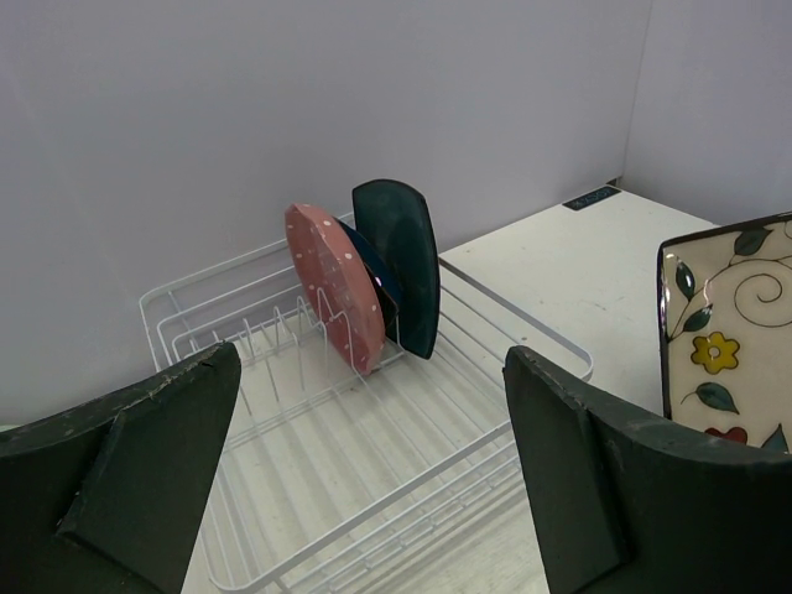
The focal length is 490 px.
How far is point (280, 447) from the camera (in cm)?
48.7
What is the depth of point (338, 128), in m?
0.582
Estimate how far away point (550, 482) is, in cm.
10.8
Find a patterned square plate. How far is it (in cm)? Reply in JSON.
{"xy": [724, 279], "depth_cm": 38.6}
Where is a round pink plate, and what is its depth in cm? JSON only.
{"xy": [331, 271], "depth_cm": 47.0}
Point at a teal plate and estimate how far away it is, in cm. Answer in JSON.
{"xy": [391, 213], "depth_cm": 50.7}
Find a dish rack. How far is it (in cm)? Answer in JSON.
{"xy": [348, 469], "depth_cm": 45.6}
